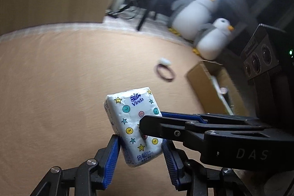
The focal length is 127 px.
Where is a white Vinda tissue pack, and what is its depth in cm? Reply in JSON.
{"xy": [134, 127], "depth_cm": 11.4}
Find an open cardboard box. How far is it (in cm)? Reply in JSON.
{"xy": [209, 83], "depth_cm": 27.9}
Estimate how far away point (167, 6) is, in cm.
43.4
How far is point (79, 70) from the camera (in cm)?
20.8
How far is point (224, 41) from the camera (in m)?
0.378
